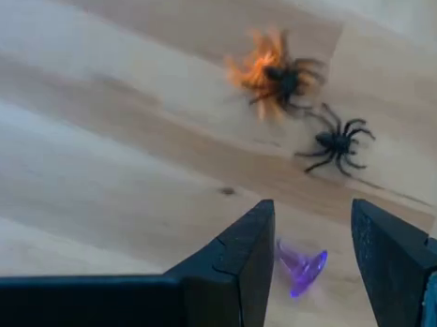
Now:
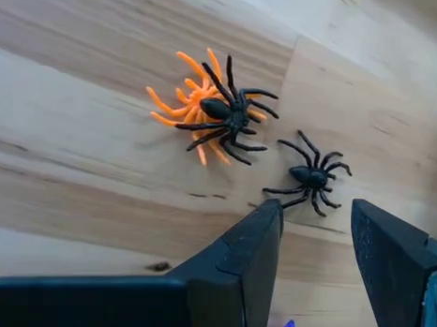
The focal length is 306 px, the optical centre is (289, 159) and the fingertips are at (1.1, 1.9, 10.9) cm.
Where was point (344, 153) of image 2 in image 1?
[369, 119]
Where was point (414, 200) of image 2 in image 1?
out of view
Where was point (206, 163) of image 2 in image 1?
[264, 116]
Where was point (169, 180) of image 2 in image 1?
[237, 127]
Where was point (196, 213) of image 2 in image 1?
[256, 155]
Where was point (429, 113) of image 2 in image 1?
out of view
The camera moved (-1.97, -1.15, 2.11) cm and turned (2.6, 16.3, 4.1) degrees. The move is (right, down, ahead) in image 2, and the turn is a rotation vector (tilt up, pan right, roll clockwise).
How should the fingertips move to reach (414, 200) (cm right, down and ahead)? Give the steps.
Same point in image 1: out of view, so can't triangulate
Depth: about 13.8 cm
Right of the camera = (x - centre x) * depth / focal length = (414 - 289) * 13.8 / 306 = 5.6 cm
Down from the camera = (y - centre y) * depth / focal length = (200 - 159) * 13.8 / 306 = 1.8 cm
Offset = (right, down, depth) - fingertips = (5.6, 1.8, 13.8) - (1.1, 1.9, 10.9) = (4.5, -0.1, 2.9) cm
Is that point where the fingertips would close? no
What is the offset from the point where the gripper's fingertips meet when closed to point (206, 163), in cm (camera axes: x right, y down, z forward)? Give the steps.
Same point in image 1: (264, 116)
Lens distortion: small
Corrected for the turn = (264, 116) rotated by (-2.6, -16.3, -4.1) degrees = (169, 133)
Shift in x = 169 - 206 = -37 px
Pixels from centre = 169 - 289 = -120 px
Depth = (focal length * move right - pixels from centre * move ahead) / shift = (306 * (-1.97) - (-120) * 2.11) / (-37) = (-602.82 - (-253.2)) / (-37) = -349.62 / (-37) = 9.4 cm
Right of the camera = (x - centre x) * depth / focal length = (206 - 289) * 9.4 / 306 = -2.5 cm
Down from the camera = (y - centre y) * depth / focal length = (163 - 159) * 9.4 / 306 = 0.1 cm
Offset = (right, down, depth) - fingertips = (-2.5, 0.1, 9.4) - (1.1, 1.9, 10.9) = (-3.6, -1.8, -1.5) cm
Is that point where the fingertips would close? no
